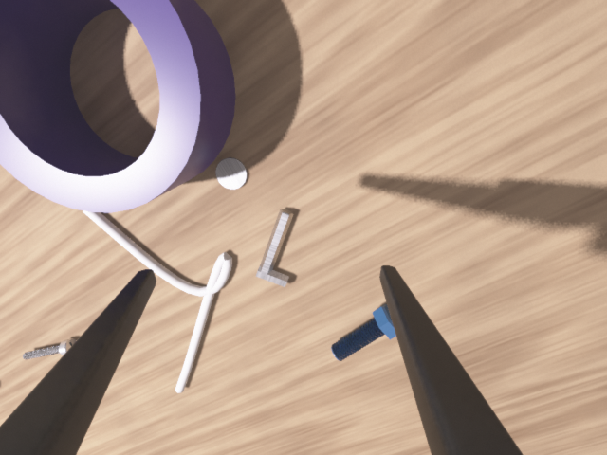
From the viewpoint of this photo, pixel (227, 312) is 23.1 cm away.
The distance between the lens and the bolt near (365, 334) is 21.0 cm.
The depth of pixel (5, 94) is 15.1 cm.
Pixel (324, 7) and the coin near (231, 173) differ in depth, and the closer of them is pixel (324, 7).
A straight line from the hex key near (275, 249) to pixel (589, 27) would be 18.6 cm long.
From where the picture was taken, the hex key near (275, 249) is about 20.2 cm away.
The coin near (231, 173) and pixel (5, 94) sit about 10.5 cm from each other.
